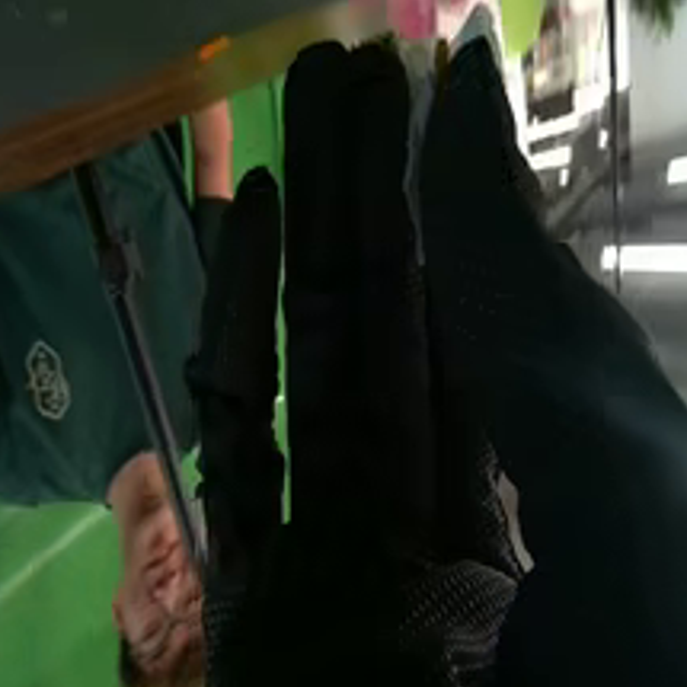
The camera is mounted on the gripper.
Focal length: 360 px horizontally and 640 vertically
- What's the depth of the spot at (x=62, y=317) in this frame? I need it in millimeters. Digits only.
= 594
- Camera distance of the spot at (x=78, y=381)? I need it in millimeters. Digits only.
= 615
- how far away is the spot at (x=62, y=317) from the spot at (x=193, y=177)
I need it in millimeters. Digits only.
= 266
- Compute the depth of the spot at (x=30, y=455) in camera coordinates. I need it in millimeters. Digits only.
= 611
